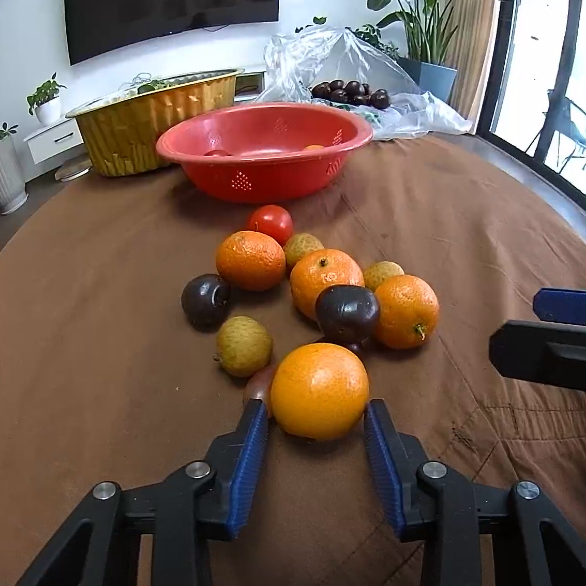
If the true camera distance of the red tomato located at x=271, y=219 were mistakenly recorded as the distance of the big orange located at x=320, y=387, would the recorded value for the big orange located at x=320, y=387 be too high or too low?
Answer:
too high
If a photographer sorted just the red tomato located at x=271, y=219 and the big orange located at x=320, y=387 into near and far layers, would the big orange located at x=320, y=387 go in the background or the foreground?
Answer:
the foreground
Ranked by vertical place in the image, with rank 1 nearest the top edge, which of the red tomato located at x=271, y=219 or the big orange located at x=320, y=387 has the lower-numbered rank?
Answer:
the red tomato
